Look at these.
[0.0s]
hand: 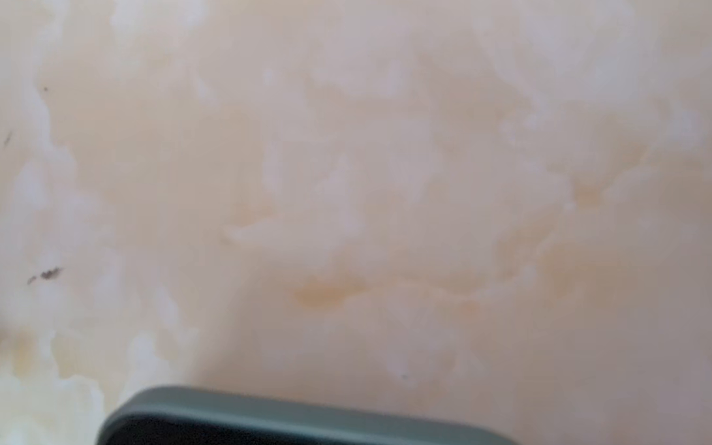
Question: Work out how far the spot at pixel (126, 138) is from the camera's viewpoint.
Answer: Roughly 10.8 centimeters

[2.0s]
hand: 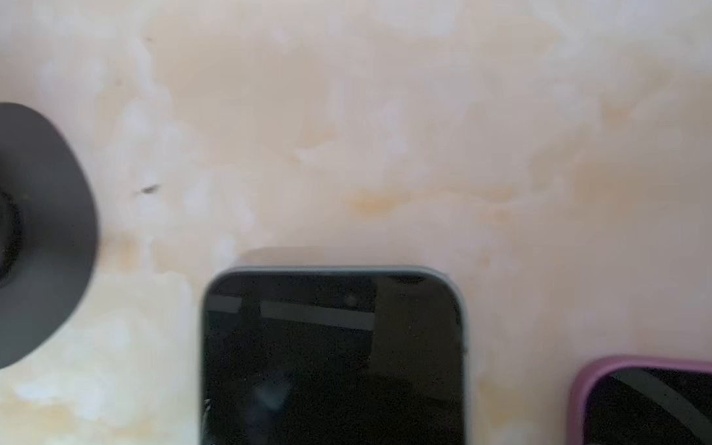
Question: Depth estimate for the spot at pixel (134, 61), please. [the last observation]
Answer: Roughly 13.9 centimeters

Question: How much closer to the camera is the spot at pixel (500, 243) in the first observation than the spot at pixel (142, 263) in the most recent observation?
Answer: 2.6 centimeters

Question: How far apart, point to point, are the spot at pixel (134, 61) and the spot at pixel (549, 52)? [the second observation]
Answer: Roughly 12.4 centimeters

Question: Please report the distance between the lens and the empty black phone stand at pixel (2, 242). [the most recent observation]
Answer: Roughly 13.0 centimeters

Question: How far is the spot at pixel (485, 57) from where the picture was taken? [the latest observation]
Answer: Roughly 12.8 centimeters

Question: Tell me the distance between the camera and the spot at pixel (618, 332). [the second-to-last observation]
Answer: Roughly 10.3 centimeters

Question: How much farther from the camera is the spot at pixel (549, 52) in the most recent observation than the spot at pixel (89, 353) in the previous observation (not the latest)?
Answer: 2.3 centimeters

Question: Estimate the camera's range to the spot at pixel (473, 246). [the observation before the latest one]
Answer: Roughly 10.5 centimeters

